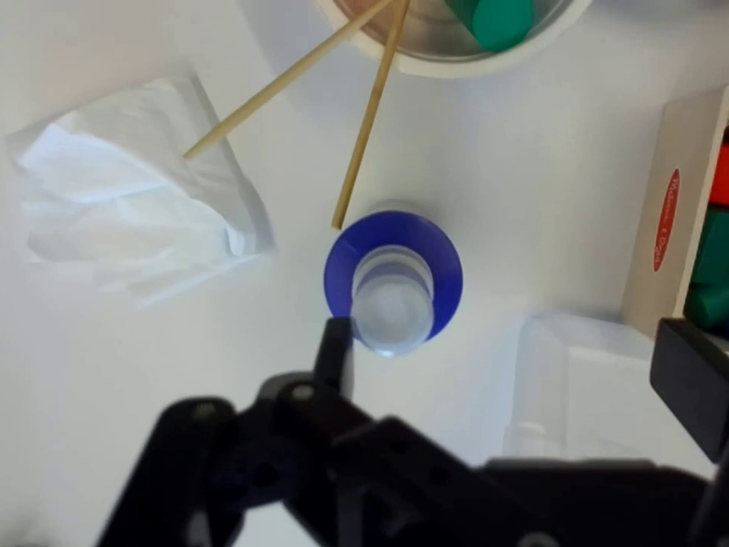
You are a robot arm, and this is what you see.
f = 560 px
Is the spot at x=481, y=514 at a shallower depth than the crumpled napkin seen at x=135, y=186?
Yes.
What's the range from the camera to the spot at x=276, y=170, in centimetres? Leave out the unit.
34.6
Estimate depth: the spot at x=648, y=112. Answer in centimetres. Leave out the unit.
33.1
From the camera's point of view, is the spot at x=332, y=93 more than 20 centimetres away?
Yes.
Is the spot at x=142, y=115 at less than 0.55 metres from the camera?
Yes.
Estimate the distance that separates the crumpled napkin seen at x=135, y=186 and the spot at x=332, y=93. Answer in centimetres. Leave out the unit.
12.7
